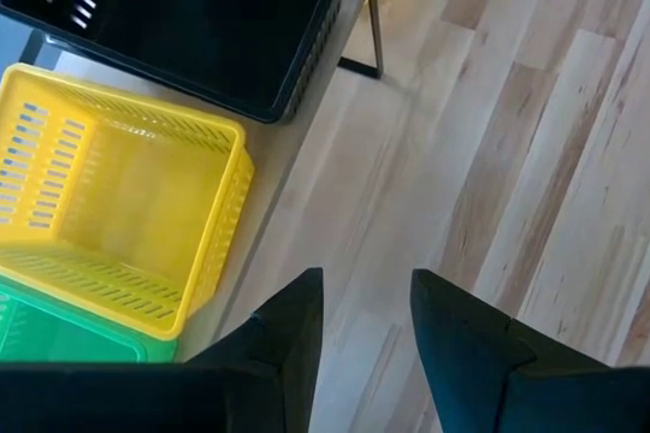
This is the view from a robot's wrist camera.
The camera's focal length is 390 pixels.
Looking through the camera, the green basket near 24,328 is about 28 cm away.
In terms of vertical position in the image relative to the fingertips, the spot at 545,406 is further down.
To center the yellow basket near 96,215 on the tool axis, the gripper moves 18 cm left and 4 cm down.
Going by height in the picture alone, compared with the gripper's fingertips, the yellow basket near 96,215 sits higher.
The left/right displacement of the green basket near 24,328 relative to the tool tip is 24 cm left.
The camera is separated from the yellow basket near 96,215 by 28 cm.
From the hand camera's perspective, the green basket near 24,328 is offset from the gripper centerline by 12 cm down.
